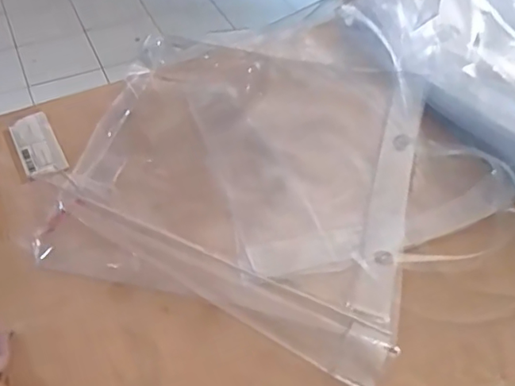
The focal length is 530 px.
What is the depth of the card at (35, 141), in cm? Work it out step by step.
Edge pixels: (25, 116), (48, 173)
Real size ≈ 6.1 cm
Size in the image = √((48 - 25)² + (173 - 116)²) = 61 px
Depth = focal length · real size / size in the image = 530 · 6.1 / 61 = 53.0 cm
